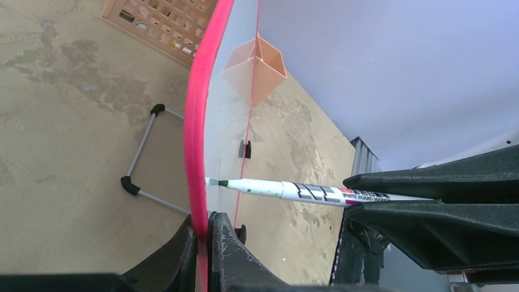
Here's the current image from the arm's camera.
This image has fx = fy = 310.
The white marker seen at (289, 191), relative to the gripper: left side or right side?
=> right
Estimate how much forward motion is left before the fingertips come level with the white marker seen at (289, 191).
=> 22mm
